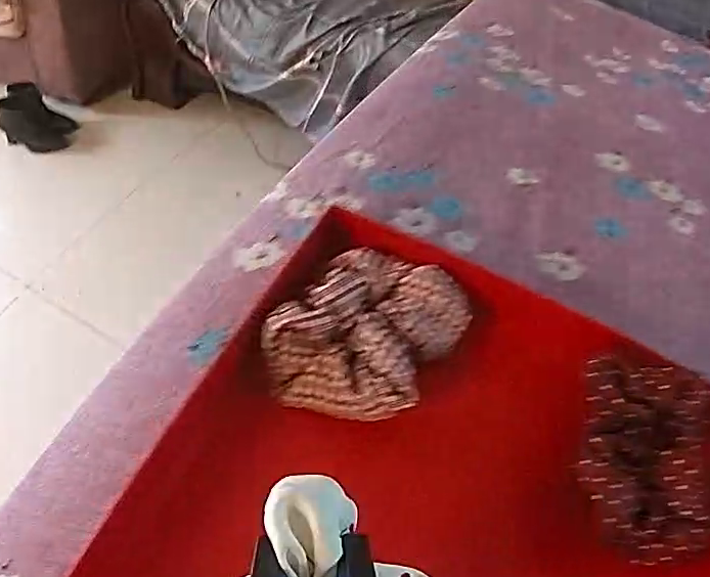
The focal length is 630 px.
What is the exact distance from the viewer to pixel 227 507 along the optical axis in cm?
24.0

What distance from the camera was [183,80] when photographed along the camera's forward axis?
1696 millimetres

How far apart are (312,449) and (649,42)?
0.577 m

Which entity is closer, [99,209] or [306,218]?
[306,218]

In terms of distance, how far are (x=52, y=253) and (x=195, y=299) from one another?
123.8 cm

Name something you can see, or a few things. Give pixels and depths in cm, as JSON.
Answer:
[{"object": "red tray", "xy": [217, 527], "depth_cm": 23.4}, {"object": "white dotted scrunchie", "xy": [309, 527], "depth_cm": 12.5}, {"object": "purple flowered cloth", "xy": [677, 169], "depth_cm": 43.7}, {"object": "striped scrunchie", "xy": [365, 335], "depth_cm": 26.6}, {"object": "dark red scrunchie", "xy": [652, 460], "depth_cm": 24.5}]

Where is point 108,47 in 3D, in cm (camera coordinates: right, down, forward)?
(-69.4, -72.8, 165.0)

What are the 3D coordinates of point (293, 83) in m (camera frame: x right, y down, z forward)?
(-0.133, -0.468, 1.372)

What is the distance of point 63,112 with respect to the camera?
5.701 feet

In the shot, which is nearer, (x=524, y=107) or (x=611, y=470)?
(x=611, y=470)

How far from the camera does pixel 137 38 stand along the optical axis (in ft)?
5.310

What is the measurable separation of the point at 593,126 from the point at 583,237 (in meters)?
0.136

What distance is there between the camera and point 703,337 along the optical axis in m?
0.331

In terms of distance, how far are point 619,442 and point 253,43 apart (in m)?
1.311

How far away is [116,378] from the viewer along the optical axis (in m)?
0.280

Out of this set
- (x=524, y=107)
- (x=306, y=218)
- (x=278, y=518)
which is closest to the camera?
(x=278, y=518)

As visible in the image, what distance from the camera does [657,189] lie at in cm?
41.6

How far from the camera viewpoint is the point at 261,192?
1519 mm
